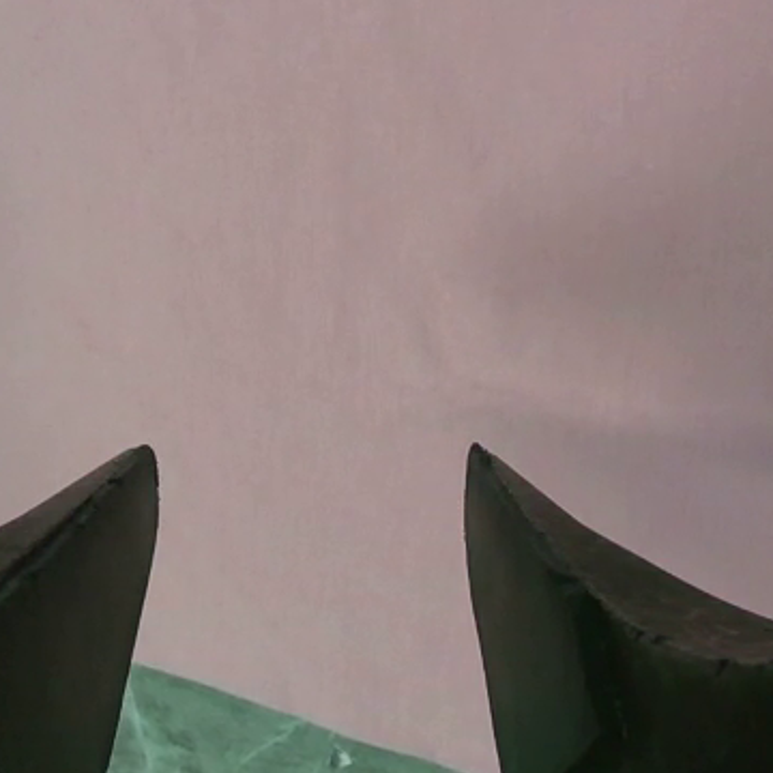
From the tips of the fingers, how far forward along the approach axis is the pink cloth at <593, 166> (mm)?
76 mm or so.
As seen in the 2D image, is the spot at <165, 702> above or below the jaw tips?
In the 2D image, the spot at <165, 702> is below the jaw tips.
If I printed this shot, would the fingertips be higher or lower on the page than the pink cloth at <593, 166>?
The fingertips are lower in the shot.
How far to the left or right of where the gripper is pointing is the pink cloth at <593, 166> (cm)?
That's 6.3 cm to the right.
